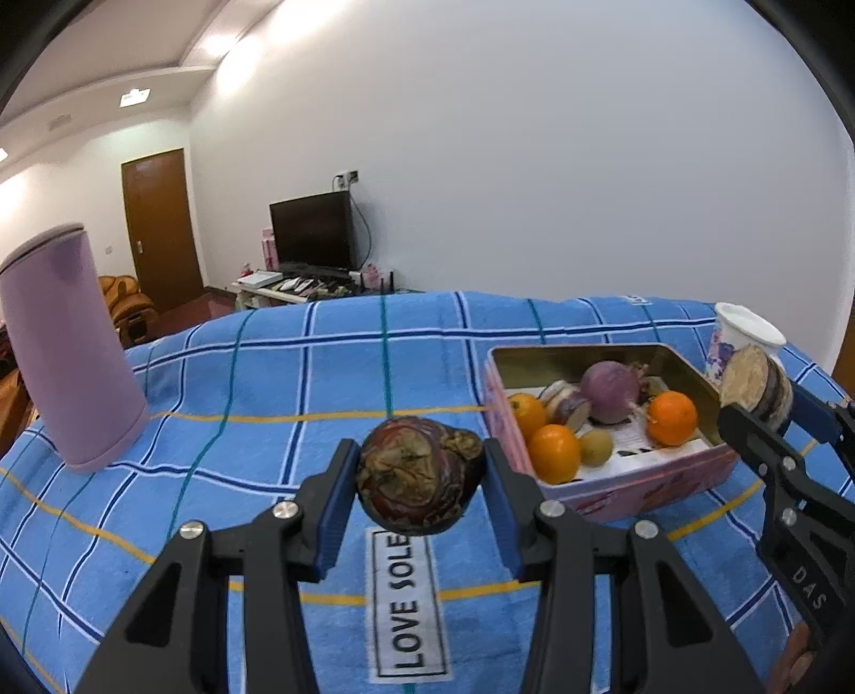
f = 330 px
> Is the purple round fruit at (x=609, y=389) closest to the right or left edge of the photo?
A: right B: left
A
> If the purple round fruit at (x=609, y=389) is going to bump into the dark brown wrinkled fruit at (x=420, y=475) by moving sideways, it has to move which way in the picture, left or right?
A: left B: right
A
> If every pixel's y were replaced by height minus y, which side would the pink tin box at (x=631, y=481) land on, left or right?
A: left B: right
B
